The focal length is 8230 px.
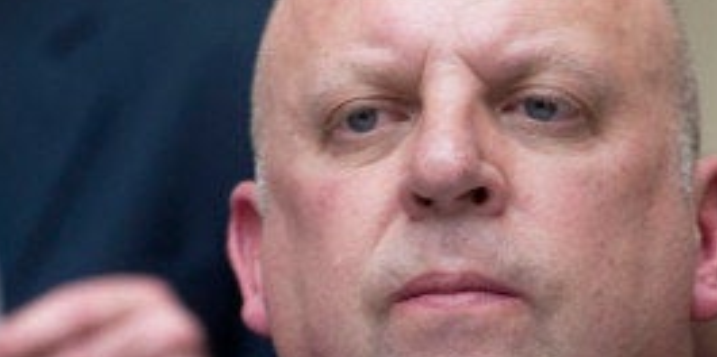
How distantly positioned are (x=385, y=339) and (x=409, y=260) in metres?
0.05

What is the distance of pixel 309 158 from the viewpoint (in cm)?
482

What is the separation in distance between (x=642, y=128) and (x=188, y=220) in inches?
54.6

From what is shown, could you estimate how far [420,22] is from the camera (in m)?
4.78

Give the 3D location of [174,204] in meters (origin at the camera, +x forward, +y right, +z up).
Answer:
(6.20, -0.14, -0.02)

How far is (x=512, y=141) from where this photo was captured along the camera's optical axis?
15.5 feet

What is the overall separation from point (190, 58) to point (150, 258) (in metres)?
0.21

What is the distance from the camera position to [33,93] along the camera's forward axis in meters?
6.33

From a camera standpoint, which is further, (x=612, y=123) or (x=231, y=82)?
(x=231, y=82)

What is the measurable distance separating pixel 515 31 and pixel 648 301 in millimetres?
175

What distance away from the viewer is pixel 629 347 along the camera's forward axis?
475cm

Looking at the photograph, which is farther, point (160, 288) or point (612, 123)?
point (160, 288)

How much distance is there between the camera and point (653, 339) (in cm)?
479

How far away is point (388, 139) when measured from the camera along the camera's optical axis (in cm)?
477

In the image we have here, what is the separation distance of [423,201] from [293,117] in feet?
0.78

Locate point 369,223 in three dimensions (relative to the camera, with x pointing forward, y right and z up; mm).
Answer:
(4711, 6, -26)

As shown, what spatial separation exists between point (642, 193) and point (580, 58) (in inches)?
3.5

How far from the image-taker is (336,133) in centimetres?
481

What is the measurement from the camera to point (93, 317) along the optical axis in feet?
19.1

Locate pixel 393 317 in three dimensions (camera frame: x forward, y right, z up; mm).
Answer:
(4656, 20, -79)
